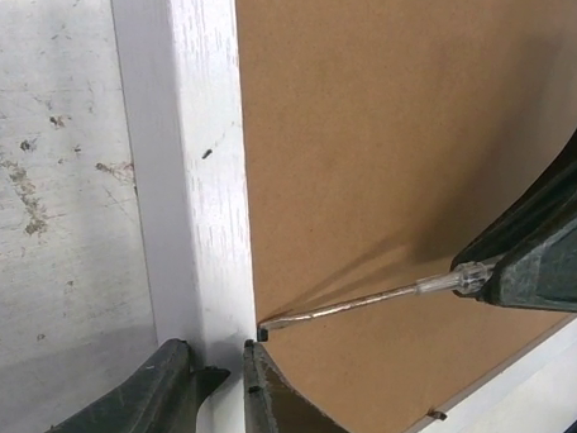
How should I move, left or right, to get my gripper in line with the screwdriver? right
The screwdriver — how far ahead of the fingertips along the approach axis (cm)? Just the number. 3.7
